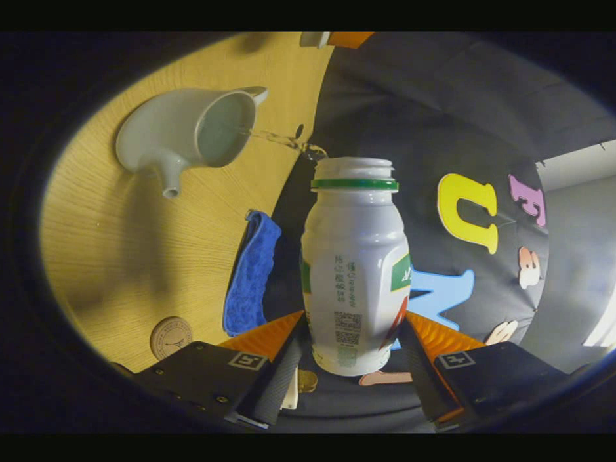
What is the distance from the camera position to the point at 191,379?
0.05 meters

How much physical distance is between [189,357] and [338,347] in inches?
3.22

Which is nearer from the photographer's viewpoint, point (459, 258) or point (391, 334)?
point (391, 334)

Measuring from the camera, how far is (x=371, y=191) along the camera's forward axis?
8.9 cm

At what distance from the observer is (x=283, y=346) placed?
0.10m

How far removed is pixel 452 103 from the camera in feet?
1.76

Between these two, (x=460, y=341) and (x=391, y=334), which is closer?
(x=460, y=341)

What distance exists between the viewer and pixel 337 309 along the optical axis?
0.319ft

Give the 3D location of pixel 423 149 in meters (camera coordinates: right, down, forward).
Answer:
(0.327, -0.289, 0.537)

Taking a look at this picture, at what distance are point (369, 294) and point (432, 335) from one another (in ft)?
0.16

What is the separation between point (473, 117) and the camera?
528mm

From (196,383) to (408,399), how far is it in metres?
0.66

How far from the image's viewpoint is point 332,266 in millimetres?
92

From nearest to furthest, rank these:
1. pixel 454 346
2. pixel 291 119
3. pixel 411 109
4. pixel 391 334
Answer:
1. pixel 454 346
2. pixel 391 334
3. pixel 291 119
4. pixel 411 109

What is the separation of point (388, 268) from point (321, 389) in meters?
0.55

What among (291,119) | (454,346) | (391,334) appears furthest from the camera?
(291,119)

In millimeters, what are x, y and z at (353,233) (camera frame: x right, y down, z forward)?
(19, 1, 88)

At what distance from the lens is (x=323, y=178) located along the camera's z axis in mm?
97

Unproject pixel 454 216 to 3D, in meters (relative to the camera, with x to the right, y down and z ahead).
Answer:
(0.405, -0.059, 0.503)

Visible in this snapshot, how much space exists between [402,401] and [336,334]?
23.72 inches

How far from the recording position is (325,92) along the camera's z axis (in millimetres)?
559

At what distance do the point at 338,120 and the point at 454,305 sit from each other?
2.252 feet

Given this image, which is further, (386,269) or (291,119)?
(291,119)
